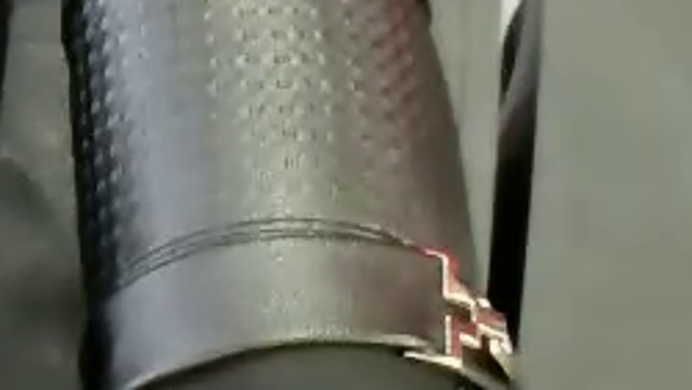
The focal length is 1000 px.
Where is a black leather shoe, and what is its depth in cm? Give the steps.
Location: (269, 175)
Edge pixels: (87, 278), (472, 243)
Apparent size = sqrt((472 - 87)^2 + (278 - 243)^2) = 387 px
Actual size ≈ 7.3 cm
Depth = focal length * actual size / apparent size = 1000 * 7.3 / 387 = 18.9 cm
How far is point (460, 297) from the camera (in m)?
0.17
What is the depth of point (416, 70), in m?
0.20
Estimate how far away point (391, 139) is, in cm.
18.7
